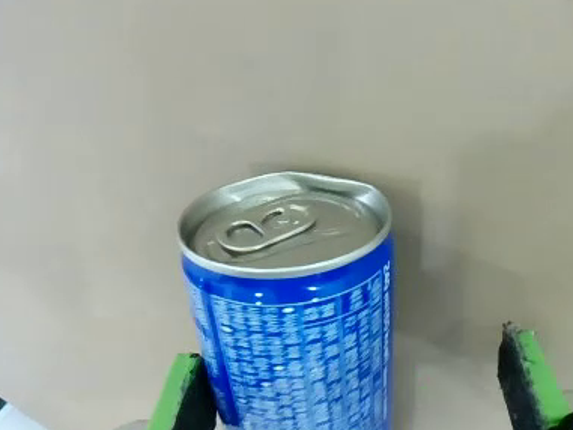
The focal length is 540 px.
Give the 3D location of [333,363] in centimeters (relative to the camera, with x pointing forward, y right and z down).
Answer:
(12.9, 1.1, 3.6)

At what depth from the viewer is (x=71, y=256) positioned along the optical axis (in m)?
0.230

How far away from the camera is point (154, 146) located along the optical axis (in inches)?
7.07

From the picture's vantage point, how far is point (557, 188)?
0.414 ft

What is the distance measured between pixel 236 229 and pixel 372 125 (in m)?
0.046

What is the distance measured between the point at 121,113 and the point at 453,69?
0.369ft

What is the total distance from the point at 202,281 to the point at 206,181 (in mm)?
57

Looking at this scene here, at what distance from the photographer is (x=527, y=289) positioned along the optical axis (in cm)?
14.3

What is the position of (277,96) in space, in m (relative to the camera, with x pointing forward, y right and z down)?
(0.151, -0.003, -0.033)

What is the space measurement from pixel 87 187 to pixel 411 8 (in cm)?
14.1

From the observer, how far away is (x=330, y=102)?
0.144m

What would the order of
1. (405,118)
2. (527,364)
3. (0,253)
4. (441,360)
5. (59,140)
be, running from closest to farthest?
1. (527,364)
2. (405,118)
3. (441,360)
4. (59,140)
5. (0,253)

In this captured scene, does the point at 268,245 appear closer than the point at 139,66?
Yes

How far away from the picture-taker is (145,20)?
159mm

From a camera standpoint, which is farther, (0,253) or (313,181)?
(0,253)

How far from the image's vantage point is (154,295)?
0.704 feet

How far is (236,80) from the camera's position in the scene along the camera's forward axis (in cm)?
15.4

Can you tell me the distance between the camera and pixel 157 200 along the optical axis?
0.190 m

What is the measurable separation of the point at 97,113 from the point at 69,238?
66 mm

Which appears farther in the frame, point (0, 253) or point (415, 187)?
point (0, 253)

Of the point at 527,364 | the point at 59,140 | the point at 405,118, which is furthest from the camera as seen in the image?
the point at 59,140

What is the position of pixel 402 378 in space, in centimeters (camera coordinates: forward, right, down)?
(17.7, 3.9, 5.6)

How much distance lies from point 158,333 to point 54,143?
89 millimetres
